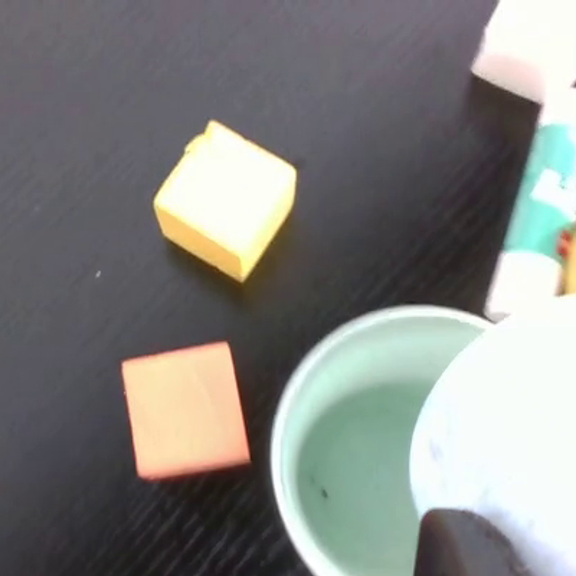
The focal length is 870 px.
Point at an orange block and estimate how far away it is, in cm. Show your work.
Location: (186, 411)
Opposite edges: (174, 350), (194, 472)
Apparent span = √((194 − 174)² + (472 − 350)²) = 124 px
Real span ≈ 4.2 cm
Distance = focal length × real span ÷ apparent span = 870 × 4.2 ÷ 124 = 29.5 cm
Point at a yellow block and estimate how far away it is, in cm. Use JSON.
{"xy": [226, 196], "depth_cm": 31.1}
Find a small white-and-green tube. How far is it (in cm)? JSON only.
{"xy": [546, 195], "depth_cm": 30.3}
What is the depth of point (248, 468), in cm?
33.1
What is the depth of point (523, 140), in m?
0.351
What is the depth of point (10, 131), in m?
0.386
